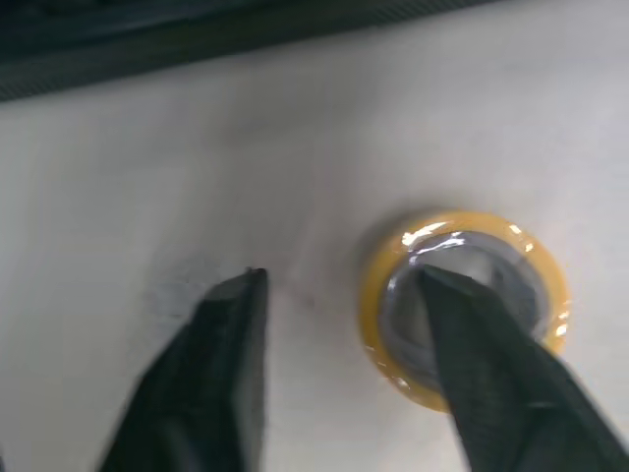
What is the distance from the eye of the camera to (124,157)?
99mm

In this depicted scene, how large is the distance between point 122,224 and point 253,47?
56mm

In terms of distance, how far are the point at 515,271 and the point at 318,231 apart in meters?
0.051

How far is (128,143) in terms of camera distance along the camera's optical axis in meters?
0.099

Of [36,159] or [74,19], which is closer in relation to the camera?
[74,19]

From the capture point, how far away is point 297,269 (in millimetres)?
99

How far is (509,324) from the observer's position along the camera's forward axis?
7.1 cm

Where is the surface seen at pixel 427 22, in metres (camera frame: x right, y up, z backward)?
(0.027, 0.051, -0.092)

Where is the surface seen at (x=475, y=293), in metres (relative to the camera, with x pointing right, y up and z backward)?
(0.034, -0.012, -0.082)

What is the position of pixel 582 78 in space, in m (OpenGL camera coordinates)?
(0.065, 0.038, -0.093)

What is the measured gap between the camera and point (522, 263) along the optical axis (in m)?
0.098

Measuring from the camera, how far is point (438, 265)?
10.1cm

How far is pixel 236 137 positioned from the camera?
9.8 centimetres

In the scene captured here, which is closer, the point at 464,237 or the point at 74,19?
the point at 74,19

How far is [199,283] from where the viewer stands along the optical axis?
10.1 centimetres

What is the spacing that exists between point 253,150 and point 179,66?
0.027m

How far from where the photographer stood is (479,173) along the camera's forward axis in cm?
9.4

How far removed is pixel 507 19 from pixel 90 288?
125 mm

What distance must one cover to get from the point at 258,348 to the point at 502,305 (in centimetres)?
5.6

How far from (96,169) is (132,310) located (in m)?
0.038
